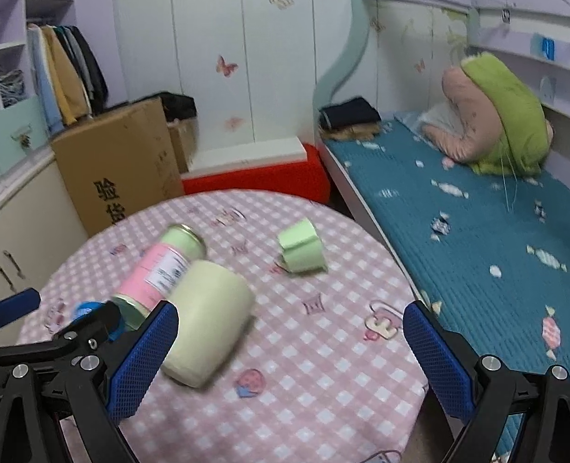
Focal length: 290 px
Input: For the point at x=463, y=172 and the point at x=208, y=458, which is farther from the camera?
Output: point at x=463, y=172
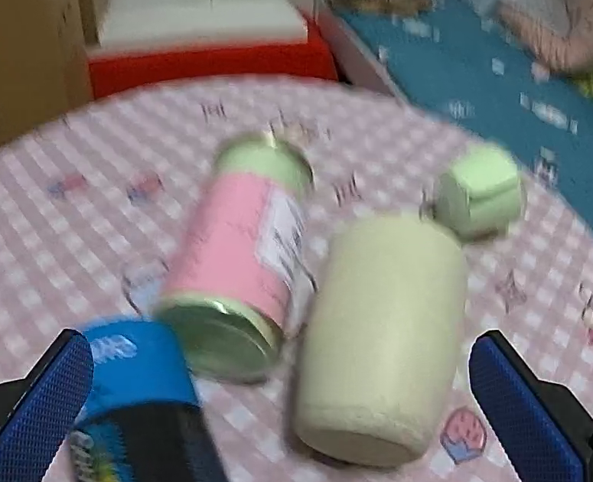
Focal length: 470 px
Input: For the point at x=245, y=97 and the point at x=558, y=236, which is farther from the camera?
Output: point at x=245, y=97
